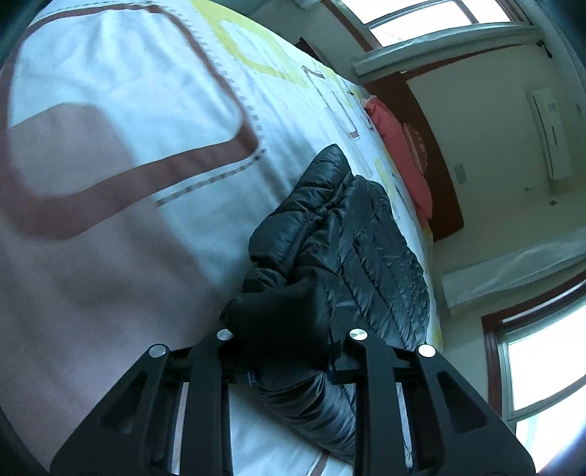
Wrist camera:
Q1. From this vantage point, how far off is the dark headboard at pixel (439, 176)? Use a full sentence.
A1. Along the camera's viewing axis, the dark headboard at pixel (439, 176) is 154.5 centimeters out.

Q2. From this vantage point, how far off is point (426, 217)? Use a full sentence.
A2. Along the camera's viewing axis, point (426, 217) is 133.0 centimeters out.

Q3. From this vantage point, how far off is point (445, 324)? Use a full sentence.
A3. Along the camera's viewing axis, point (445, 324) is 104.8 centimeters out.

Q4. From this vantage point, how far off is point (281, 337)? Use a full sentence.
A4. Along the camera's viewing axis, point (281, 337) is 7.8 centimeters out.

Q5. From this vantage point, how far off is point (341, 338)? Use a full sentence.
A5. Along the camera's viewing axis, point (341, 338) is 7.8 centimeters out.

Q6. From this vantage point, how far off is point (425, 250)? Use a full sentence.
A6. Along the camera's viewing axis, point (425, 250) is 114.9 centimeters out.

Q7. which one is more distant point (187, 93) or point (129, 138)
Use a full sentence.
A7. Between point (187, 93) and point (129, 138), the object deeper in the scene is point (187, 93).

Q8. Estimate the distance that separates the dark headboard at pixel (439, 176) and point (426, 217). Use a full sentence.
A8. The distance separating the dark headboard at pixel (439, 176) and point (426, 217) is roughly 53.9 centimeters.

